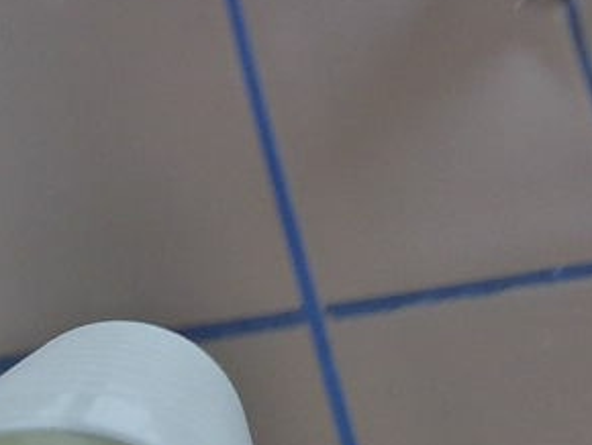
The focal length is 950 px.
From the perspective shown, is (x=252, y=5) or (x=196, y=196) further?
(x=252, y=5)

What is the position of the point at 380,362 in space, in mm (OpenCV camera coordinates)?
(45, 74, 504)

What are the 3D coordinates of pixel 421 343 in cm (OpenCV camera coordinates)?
(6.7, 6.6, 51.5)

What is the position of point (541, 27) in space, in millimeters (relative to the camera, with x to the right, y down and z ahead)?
(152, -121, 614)

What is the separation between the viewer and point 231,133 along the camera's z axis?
20.72 inches

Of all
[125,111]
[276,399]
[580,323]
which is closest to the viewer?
[276,399]

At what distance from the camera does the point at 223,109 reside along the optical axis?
0.53m

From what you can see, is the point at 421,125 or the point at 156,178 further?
the point at 421,125

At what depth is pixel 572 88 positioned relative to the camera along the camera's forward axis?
0.60 m

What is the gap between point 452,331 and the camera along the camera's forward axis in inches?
20.57

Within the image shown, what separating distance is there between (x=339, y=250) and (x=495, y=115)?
0.14 m

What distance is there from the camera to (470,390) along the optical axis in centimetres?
51.3

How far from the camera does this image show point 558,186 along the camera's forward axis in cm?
57.7

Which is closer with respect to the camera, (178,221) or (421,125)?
(178,221)

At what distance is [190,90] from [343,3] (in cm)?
11.5

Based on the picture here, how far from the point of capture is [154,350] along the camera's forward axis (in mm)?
200

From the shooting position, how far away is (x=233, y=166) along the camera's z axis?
0.52 m

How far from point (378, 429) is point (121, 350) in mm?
316

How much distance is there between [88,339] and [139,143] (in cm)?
31.1

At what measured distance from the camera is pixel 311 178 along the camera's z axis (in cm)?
53.1

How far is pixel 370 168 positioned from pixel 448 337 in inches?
4.11

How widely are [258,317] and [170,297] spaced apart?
4.7 centimetres

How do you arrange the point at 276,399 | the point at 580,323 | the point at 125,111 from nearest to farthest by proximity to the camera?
the point at 276,399 → the point at 125,111 → the point at 580,323
